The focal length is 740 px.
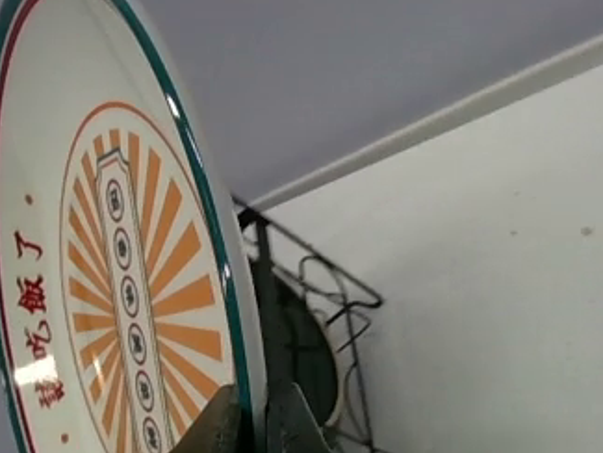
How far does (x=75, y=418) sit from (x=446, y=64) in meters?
0.517

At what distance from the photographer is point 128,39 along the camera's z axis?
0.168 meters

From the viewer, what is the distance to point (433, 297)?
590 mm

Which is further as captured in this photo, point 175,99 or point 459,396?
point 459,396

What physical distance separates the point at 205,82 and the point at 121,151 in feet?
1.955

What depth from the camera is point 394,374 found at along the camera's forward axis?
0.583 meters

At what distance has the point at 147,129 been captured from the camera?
17.8 centimetres

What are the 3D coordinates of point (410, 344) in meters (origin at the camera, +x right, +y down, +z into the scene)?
(0.088, 0.095, 0.584)

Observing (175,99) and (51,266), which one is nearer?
(175,99)

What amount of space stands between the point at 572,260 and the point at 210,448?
1.459 ft

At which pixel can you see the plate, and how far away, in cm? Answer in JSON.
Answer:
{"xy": [108, 320], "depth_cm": 21.8}

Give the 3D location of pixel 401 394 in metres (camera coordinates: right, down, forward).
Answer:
(0.078, 0.132, 0.566)

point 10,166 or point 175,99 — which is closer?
point 175,99

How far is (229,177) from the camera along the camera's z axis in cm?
94.2

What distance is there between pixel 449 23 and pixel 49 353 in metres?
0.480

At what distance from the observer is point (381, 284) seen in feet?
2.130

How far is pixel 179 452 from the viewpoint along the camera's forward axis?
4.05 inches

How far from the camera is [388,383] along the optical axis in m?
0.584
